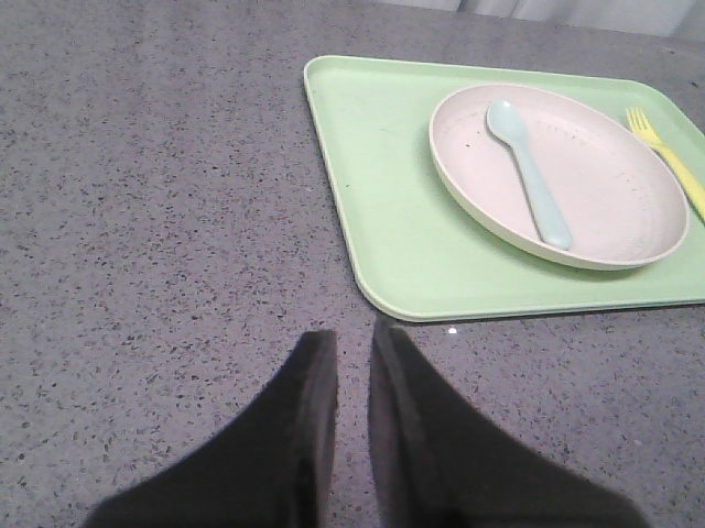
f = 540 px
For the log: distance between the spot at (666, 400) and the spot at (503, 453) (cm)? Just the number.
30.0
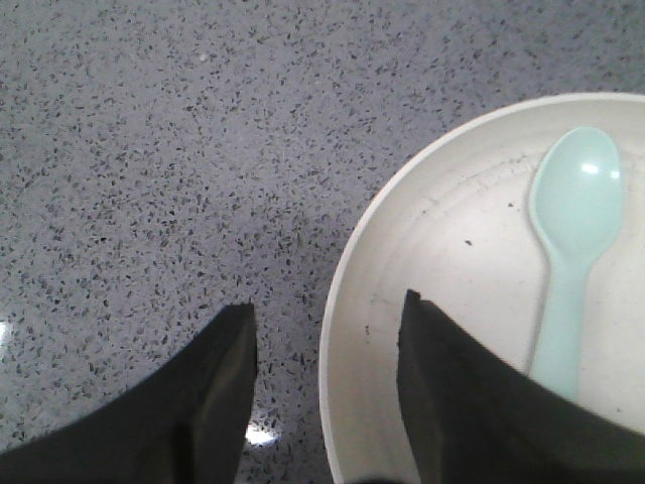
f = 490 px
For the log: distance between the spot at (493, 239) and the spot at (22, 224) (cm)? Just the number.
19.8
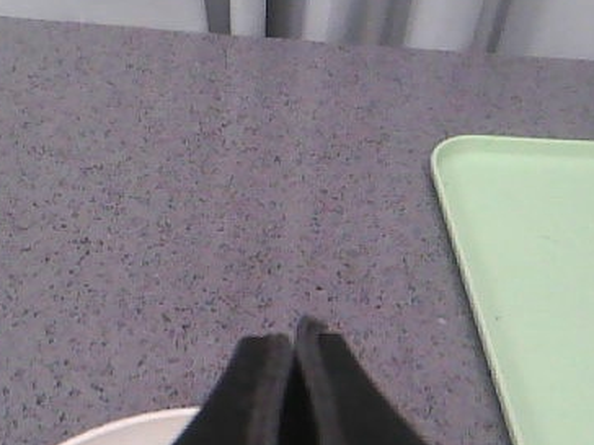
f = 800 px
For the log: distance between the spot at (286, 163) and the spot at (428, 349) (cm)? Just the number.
15.9
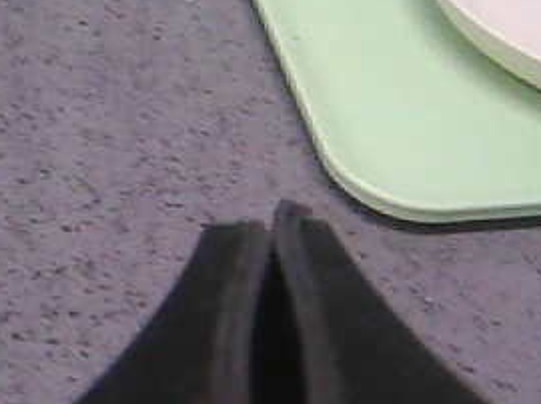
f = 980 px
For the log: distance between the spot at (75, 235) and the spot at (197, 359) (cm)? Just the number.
23.7
